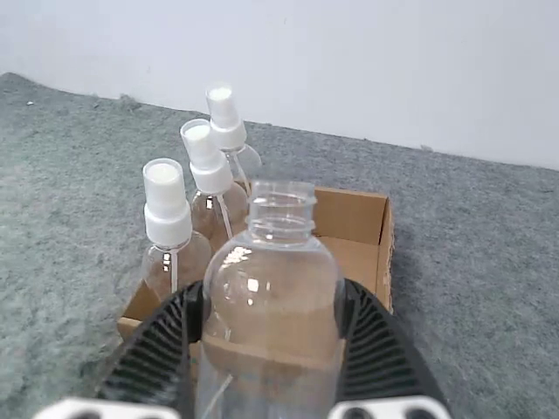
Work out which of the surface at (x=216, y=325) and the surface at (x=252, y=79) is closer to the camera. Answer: surface at (x=216, y=325)
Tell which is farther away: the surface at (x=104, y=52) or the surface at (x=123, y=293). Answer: surface at (x=104, y=52)
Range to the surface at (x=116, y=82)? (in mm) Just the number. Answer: 524
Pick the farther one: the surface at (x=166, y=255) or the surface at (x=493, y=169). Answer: surface at (x=493, y=169)
